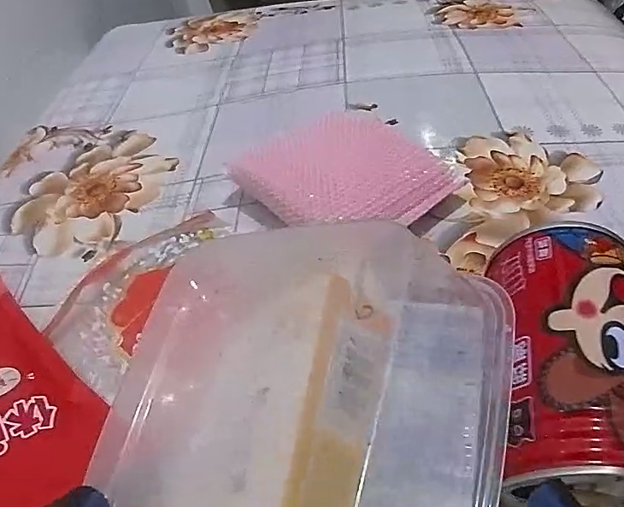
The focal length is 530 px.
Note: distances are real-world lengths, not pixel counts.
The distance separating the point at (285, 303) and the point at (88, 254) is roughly 8 inches.
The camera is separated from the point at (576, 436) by 5 inches.
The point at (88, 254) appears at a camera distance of 12 inches.
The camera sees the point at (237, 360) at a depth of 6 inches.
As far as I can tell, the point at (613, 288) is 6 inches from the camera.
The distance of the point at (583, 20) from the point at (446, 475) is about 19 inches.
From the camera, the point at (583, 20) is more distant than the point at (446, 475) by 12 inches.
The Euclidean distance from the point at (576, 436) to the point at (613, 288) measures 2 inches.
